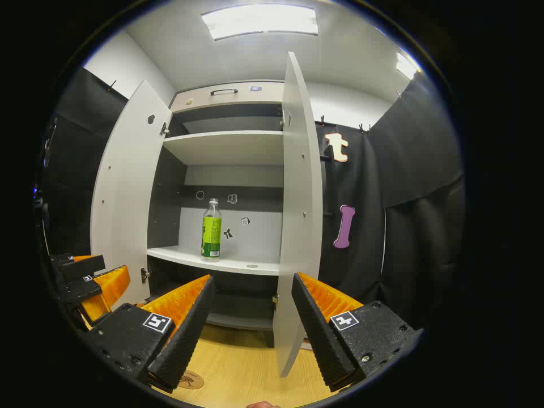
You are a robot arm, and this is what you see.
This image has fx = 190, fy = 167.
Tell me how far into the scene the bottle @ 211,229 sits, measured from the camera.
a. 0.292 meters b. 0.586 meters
b. 0.586 meters
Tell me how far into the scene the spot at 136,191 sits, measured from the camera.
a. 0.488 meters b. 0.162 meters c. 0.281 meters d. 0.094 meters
a. 0.488 meters
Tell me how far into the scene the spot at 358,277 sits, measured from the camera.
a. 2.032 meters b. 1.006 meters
b. 1.006 meters
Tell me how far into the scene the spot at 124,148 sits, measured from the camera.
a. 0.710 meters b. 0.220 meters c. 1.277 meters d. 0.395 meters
d. 0.395 meters
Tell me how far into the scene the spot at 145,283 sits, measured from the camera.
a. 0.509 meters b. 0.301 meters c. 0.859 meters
a. 0.509 meters
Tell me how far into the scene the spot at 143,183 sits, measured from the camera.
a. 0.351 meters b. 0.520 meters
b. 0.520 meters
